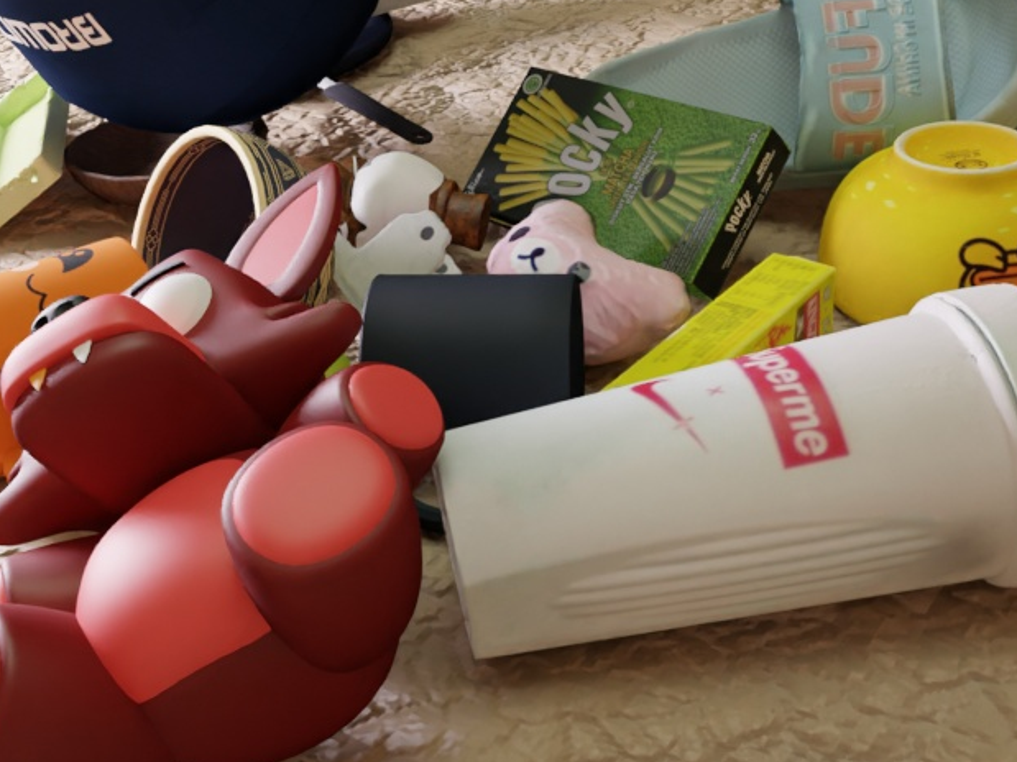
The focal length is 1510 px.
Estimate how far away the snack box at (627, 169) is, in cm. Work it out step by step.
Edges: (498, 123), (758, 217)
Physical size ~ 13.3 cm
Apparent size = sqrt((758 - 498)**2 + (217 - 123)**2) = 276 px
Depth = focal length * physical size / apparent size = 1510 * 13.3 / 276 = 72.8 cm
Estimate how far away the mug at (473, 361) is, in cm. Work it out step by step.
Edges: (359, 351), (583, 351)
Physical size ~ 8.4 cm
Apparent size = 583 - 359 = 224 px
Depth = focal length * physical size / apparent size = 1510 * 8.4 / 224 = 56.6 cm
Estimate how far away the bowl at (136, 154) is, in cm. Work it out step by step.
Edges: (69, 141), (262, 140)
Physical size ~ 11.0 cm
Apparent size = sqrt((262 - 69)**2 + (141 - 140)**2) = 193 px
Depth = focal length * physical size / apparent size = 1510 * 11.0 / 193 = 86.1 cm
